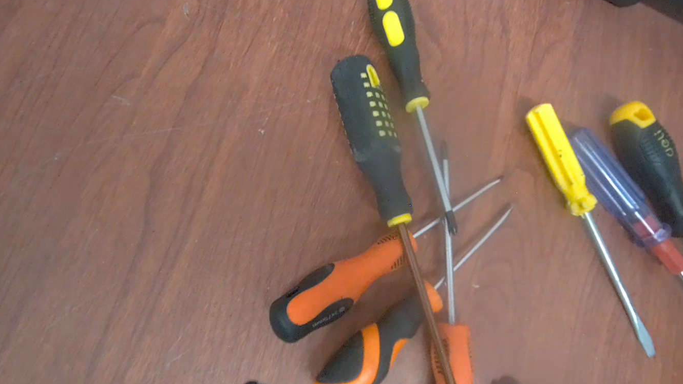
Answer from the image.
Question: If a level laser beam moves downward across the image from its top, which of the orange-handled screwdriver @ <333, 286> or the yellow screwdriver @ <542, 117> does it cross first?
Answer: The yellow screwdriver.

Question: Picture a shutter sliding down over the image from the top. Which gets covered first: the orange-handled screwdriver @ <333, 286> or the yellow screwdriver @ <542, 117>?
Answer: The yellow screwdriver.

